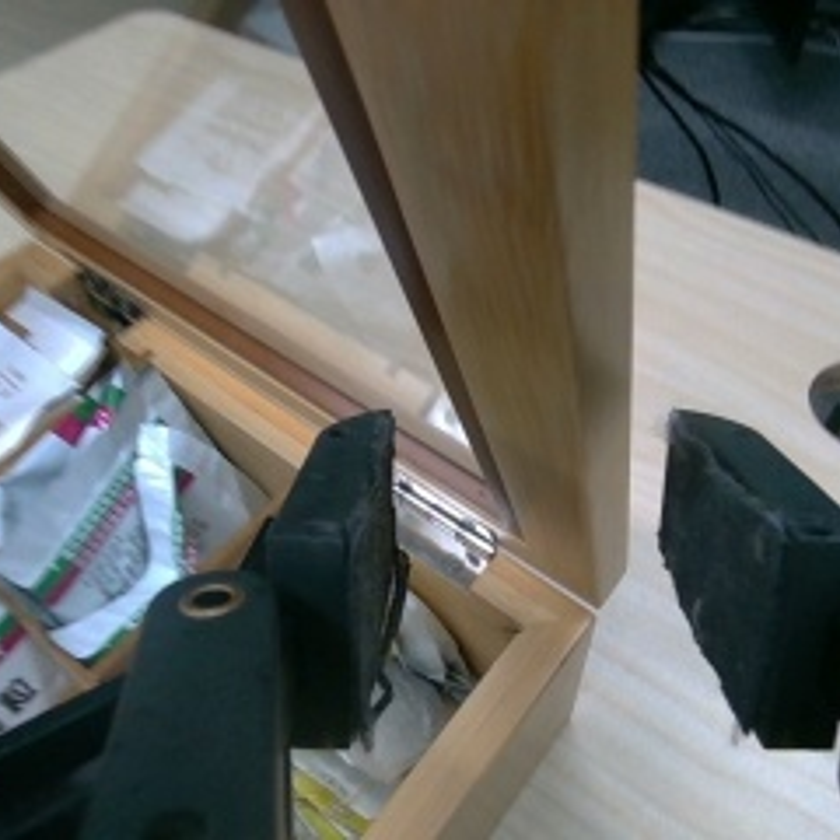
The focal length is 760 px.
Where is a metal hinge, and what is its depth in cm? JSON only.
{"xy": [446, 537], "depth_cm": 18.5}
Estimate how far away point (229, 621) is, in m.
0.064
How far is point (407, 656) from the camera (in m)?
0.200
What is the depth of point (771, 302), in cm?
34.0
